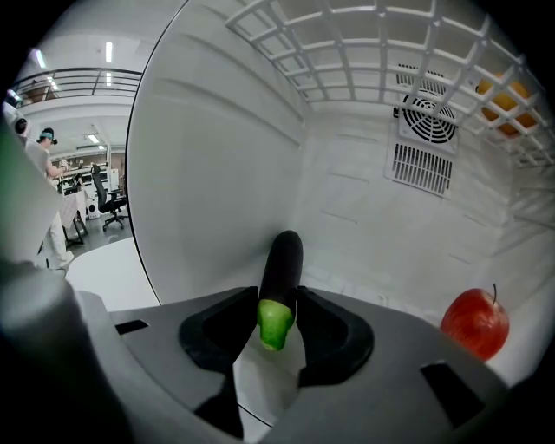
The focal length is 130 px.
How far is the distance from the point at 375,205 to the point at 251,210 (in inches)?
6.34

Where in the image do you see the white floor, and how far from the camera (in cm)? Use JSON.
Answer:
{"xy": [381, 251], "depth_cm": 15.5}

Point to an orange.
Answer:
[502, 97]

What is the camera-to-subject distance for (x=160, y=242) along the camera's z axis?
0.236ft

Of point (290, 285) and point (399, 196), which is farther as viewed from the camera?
point (399, 196)

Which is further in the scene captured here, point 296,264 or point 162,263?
point 296,264

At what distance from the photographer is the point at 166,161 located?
0.201 feet

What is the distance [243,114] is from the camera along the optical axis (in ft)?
0.297

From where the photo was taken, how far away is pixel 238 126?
0.092m

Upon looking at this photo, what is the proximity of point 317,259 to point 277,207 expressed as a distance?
111mm

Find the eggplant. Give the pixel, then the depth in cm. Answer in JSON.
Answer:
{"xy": [283, 264], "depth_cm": 11.2}

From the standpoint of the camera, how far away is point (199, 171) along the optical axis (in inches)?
3.20

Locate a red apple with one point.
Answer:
(475, 322)

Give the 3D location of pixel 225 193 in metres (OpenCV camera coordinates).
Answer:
(-0.045, -0.025, 0.106)

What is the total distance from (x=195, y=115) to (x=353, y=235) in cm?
21.8

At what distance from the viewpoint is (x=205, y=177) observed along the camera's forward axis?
8.7 centimetres

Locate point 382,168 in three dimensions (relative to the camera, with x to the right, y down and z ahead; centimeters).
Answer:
(13.7, -7.1, 13.8)

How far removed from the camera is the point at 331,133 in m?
0.165

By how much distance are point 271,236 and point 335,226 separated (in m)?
0.097

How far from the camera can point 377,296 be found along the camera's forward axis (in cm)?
14.4
